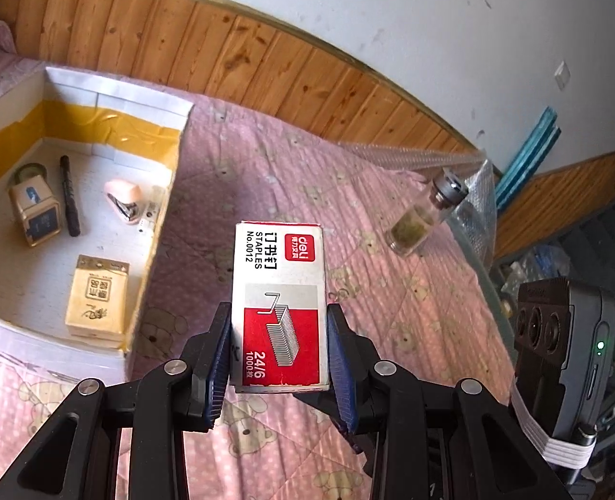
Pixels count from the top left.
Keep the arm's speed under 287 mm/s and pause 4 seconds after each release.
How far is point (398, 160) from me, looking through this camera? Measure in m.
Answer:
0.823
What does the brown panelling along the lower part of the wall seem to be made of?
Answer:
Wooden boards
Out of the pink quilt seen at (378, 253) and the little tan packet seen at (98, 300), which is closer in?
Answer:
little tan packet
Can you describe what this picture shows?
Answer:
A black gripper holds a red and white box of staples above a pink patterned quilt, with an open white box of small items on the left and a jar with a dark lid on the right.
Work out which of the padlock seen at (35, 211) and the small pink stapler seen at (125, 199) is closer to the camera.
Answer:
padlock
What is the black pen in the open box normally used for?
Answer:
It is used for writing or marking things.
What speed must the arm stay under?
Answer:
287 mm/s
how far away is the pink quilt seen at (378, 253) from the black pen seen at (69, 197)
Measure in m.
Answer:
0.486
